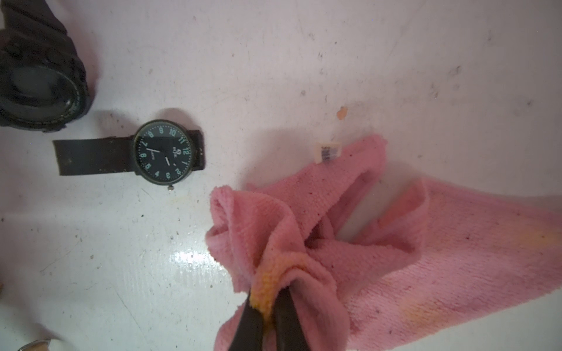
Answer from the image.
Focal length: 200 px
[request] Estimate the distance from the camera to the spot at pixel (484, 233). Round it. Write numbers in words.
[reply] eleven centimetres
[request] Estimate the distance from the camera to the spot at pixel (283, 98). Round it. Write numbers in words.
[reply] twelve centimetres
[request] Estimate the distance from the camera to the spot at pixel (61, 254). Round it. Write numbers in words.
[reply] sixteen centimetres
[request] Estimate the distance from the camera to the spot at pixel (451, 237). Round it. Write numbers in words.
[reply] eleven centimetres
